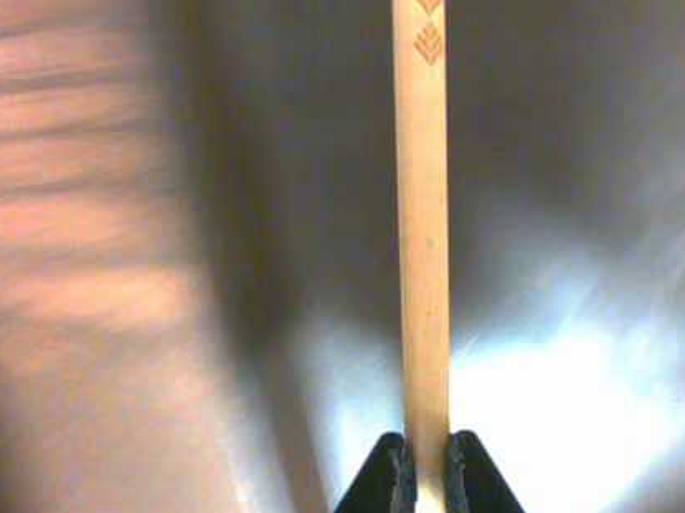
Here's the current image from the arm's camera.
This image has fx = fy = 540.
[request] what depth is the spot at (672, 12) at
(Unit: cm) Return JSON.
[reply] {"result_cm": 8.2}
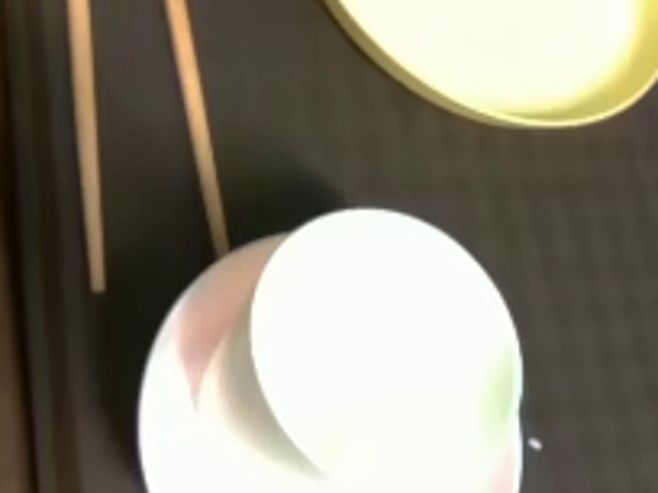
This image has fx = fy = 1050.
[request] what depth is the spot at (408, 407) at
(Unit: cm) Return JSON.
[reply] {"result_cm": 26.7}
